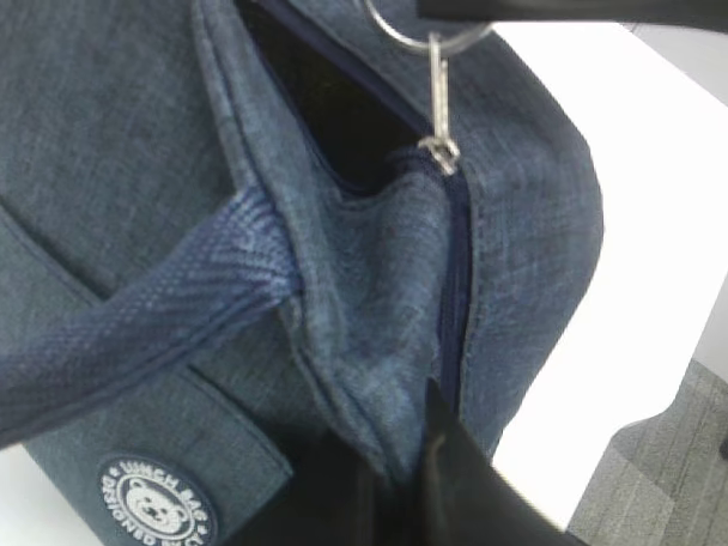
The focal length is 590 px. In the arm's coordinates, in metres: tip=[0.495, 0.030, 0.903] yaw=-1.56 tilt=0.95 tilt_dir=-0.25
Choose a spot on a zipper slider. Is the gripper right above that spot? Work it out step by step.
Zipper slider: pixel (442, 155)
Going straight down, the gripper lands at: (264, 531)
Offset right in the picture ≈ -0.002 m
Offset up in the picture ≈ 0.047 m
Picture right, in the arm's axes = (cos(yaw), sin(yaw)) = (cos(-1.56), sin(-1.56)) = (0.011, -1.000)
Picture up, in the arm's axes = (-sin(yaw), cos(yaw)) = (1.000, 0.011)
Move = offset right × picture right + offset up × picture up = -0.002 × (0.011, -1.000) + 0.047 × (1.000, 0.011) = (0.047, 0.003) m
Goal = tip + move = (0.495, 0.030) + (0.047, 0.003) = (0.542, 0.033) m
Distance to move = √(0.047² + 0.003²) = 0.047 m
Lined up (within 0.02 m)? 0.047 ≥ 0.02, so no
